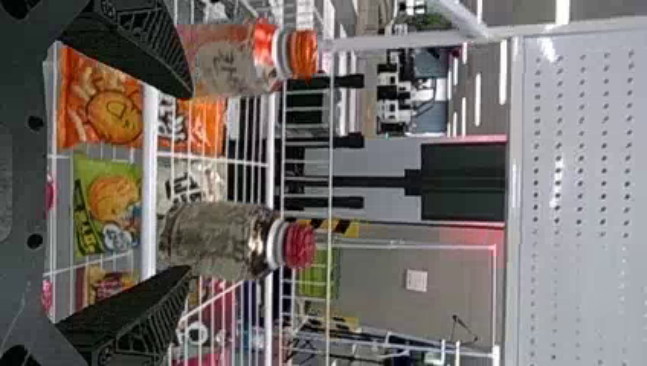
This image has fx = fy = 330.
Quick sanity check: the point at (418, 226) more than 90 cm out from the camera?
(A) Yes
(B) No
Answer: A
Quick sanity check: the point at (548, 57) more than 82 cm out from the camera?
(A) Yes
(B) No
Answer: B
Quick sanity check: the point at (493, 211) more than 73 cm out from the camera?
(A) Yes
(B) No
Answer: A
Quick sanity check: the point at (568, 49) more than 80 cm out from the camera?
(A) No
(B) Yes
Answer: A
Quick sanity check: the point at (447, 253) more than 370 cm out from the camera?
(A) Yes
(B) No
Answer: B
